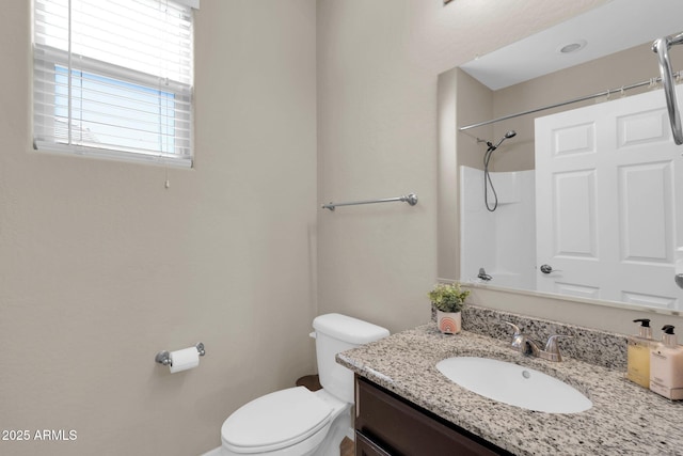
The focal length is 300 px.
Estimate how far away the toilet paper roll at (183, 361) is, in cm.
139.5
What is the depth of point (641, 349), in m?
0.760
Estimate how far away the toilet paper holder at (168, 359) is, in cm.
139.4
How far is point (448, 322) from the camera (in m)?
1.145
